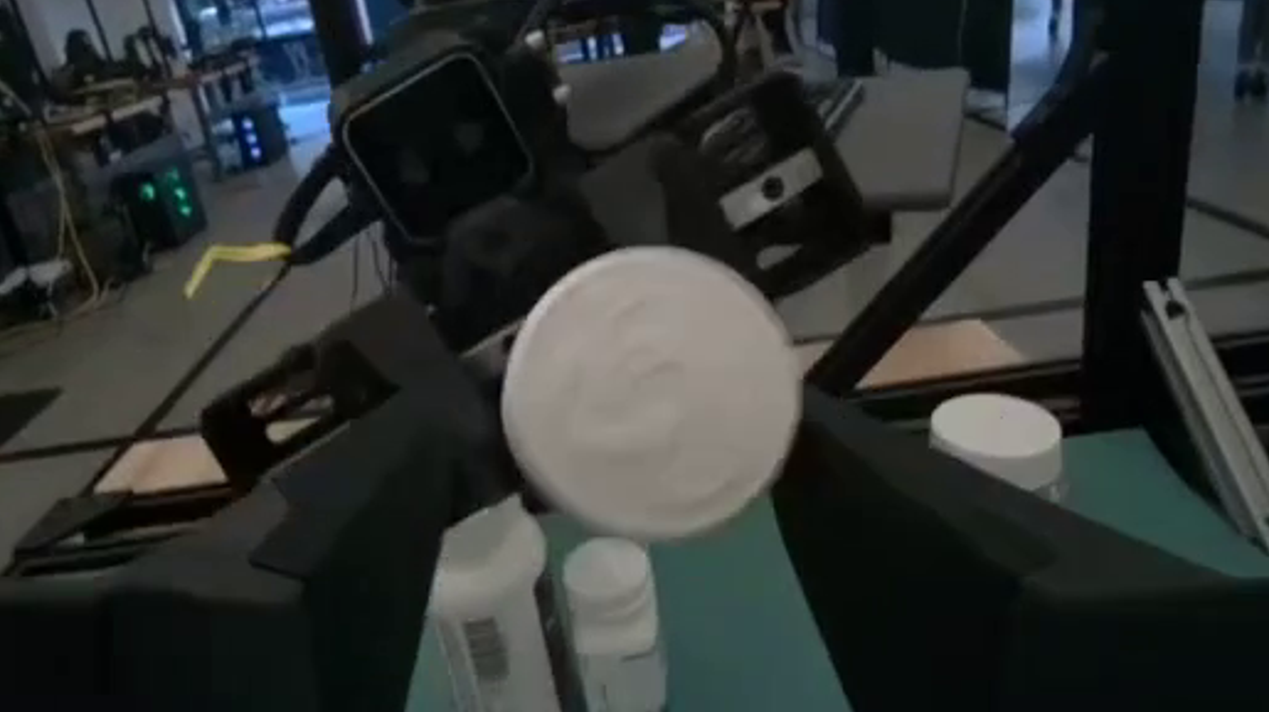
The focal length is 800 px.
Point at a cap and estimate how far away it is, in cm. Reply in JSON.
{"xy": [651, 402], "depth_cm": 9.3}
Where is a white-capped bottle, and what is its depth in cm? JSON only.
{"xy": [607, 575], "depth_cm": 34.8}
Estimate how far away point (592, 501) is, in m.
0.094
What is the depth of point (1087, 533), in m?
0.063
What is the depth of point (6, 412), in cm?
293.5
